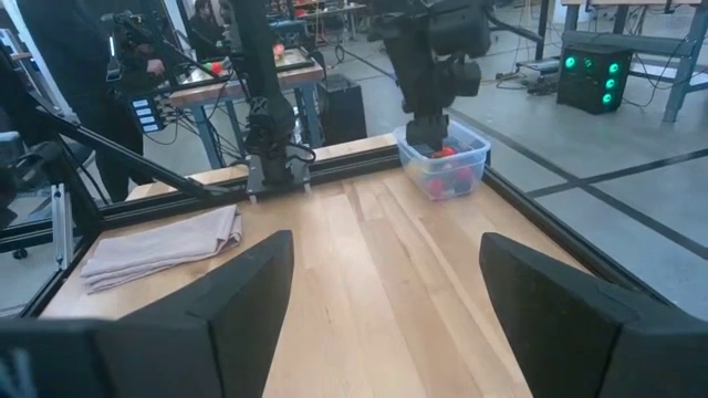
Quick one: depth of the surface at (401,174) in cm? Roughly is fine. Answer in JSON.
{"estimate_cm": 70}
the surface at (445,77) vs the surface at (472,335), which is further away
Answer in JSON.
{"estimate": "surface at (445,77)"}
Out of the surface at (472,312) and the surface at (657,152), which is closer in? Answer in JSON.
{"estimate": "surface at (472,312)"}
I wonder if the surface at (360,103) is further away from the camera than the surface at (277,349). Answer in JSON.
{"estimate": true}
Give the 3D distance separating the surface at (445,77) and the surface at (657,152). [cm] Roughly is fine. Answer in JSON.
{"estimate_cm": 254}
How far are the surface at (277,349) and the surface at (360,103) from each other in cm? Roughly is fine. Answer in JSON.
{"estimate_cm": 239}
